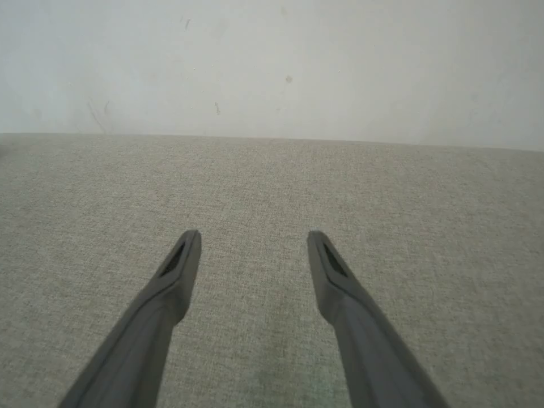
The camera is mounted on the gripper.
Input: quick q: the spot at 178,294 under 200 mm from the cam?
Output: Yes.
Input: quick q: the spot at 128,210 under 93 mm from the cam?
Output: No.
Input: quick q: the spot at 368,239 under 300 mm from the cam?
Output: Yes.
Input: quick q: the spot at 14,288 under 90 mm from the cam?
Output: No.
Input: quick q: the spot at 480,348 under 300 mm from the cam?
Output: Yes.
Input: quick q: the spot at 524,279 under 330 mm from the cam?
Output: Yes.
